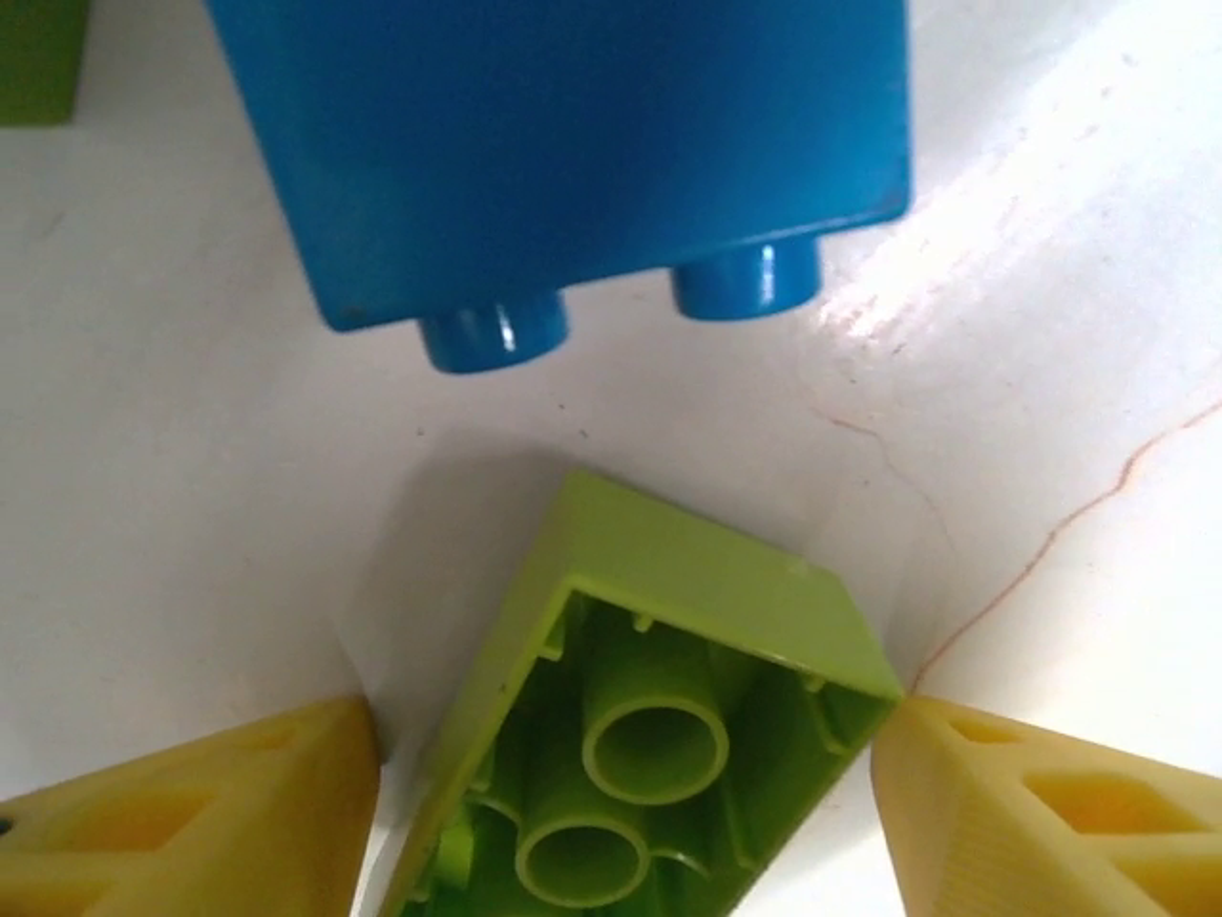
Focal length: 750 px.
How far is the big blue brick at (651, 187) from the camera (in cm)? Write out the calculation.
True size ≈ 3.1 cm
Endpoints: (275, 187), (909, 187)
Size in the image = 909 - 275 = 634 px
Depth = focal length * true size / size in the image = 750 * 3.1 / 634 = 3.7 cm
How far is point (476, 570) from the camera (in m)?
0.082
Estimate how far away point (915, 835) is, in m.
0.082
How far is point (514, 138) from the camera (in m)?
0.035
